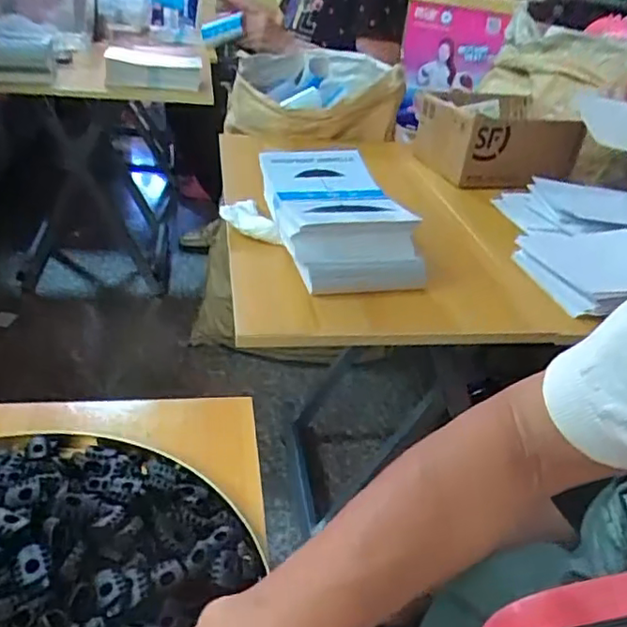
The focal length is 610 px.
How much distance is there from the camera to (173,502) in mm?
377

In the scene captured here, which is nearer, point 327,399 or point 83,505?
point 83,505

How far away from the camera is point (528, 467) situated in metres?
0.328

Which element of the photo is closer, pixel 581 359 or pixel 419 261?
pixel 581 359

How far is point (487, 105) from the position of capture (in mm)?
995

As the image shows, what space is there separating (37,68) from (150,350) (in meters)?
0.622

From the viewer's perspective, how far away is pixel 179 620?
0.307 metres

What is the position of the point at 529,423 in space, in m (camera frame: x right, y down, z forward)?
(0.119, 0.061, 0.337)

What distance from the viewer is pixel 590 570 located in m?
0.507

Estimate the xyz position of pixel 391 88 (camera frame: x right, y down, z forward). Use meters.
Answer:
(0.139, -0.397, 1.078)

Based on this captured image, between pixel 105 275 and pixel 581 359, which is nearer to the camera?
pixel 581 359

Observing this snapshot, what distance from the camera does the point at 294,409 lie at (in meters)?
1.246

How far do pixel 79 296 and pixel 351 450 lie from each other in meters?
0.823

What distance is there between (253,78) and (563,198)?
0.628m

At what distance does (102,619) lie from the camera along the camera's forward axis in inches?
11.51

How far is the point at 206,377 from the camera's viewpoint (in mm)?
1373

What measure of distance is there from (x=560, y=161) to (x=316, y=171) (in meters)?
0.453

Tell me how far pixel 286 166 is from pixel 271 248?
0.094 meters

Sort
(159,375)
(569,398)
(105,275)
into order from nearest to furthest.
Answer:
(569,398) → (159,375) → (105,275)

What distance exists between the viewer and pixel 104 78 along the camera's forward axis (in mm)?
1191

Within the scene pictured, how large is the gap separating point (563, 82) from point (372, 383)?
0.679 meters

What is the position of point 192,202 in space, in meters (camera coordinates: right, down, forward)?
(-0.403, -0.372, 2.038)

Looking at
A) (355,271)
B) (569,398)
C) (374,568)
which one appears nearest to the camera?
(374,568)
